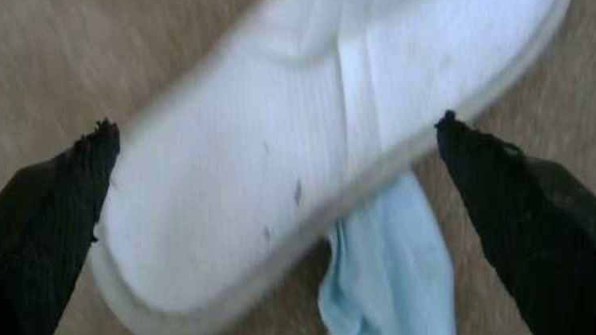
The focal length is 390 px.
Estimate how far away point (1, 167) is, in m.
0.18
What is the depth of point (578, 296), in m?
0.07
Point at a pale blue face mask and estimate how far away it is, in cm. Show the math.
Position in the image: (387, 285)
Edge pixels: (320, 287), (452, 280)
Size in the image = sqrt((452 - 320)^2 + (287 - 280)^2) = 132 px
Real size ≈ 5.3 cm
Depth = focal length * real size / size in the image = 390 * 5.3 / 132 = 15.7 cm
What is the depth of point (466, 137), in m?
0.11
